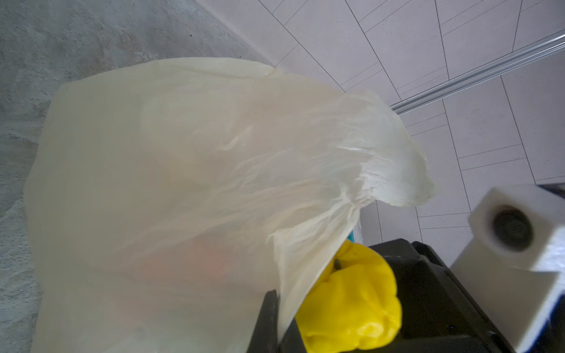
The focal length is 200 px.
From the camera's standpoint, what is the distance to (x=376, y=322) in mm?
93

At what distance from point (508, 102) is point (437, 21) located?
38.6 centimetres

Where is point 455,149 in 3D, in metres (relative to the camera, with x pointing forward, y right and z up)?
(0.676, 0.615, 0.109)

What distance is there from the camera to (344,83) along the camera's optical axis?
2.066 ft

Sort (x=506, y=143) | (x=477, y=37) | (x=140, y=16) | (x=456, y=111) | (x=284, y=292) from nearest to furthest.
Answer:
1. (x=284, y=292)
2. (x=140, y=16)
3. (x=477, y=37)
4. (x=506, y=143)
5. (x=456, y=111)

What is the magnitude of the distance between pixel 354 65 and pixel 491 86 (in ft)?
1.547

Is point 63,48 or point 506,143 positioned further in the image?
point 506,143

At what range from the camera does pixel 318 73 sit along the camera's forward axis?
0.591m

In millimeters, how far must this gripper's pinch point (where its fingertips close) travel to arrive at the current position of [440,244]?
826

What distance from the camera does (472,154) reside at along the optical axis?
0.645 m

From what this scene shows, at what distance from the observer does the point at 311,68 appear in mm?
570

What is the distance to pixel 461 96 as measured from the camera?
0.679m

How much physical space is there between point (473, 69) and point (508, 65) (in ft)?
0.242

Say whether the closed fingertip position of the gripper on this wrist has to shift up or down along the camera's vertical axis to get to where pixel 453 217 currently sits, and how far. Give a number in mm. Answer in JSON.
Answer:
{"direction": "down", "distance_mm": 58}

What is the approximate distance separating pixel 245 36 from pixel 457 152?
2.473 ft

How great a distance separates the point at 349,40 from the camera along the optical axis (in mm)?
490

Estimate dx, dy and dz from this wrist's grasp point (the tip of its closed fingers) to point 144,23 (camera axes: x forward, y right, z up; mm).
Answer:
(197, -193, 271)

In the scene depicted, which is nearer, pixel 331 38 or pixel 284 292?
pixel 284 292

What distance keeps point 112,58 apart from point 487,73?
0.940m

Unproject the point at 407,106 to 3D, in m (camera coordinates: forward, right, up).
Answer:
(0.727, 0.485, 0.266)

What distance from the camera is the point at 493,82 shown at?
0.630 meters

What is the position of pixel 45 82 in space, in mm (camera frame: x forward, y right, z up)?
(206, -242, 99)

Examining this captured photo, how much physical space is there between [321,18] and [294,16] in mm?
60

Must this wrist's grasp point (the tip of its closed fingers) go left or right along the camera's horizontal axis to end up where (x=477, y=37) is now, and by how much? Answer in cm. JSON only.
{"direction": "right", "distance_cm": 51.9}

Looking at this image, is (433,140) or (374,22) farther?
(433,140)

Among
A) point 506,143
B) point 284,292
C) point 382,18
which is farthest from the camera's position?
point 506,143

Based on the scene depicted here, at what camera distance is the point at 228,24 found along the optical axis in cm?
41.8
